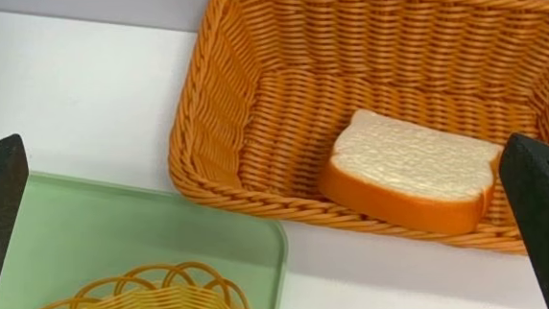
From the camera's point of view, is the bread at column 414, row 169 more than 80 centimeters away? No
From the camera's point of view, is pixel column 245, row 109 more than 24 centimeters away? Yes
From the camera's point of view, is pixel column 16, row 177 more than 30 centimeters away? No
From the camera's point of view, is pixel column 0, row 128 more than 40 centimeters away? Yes
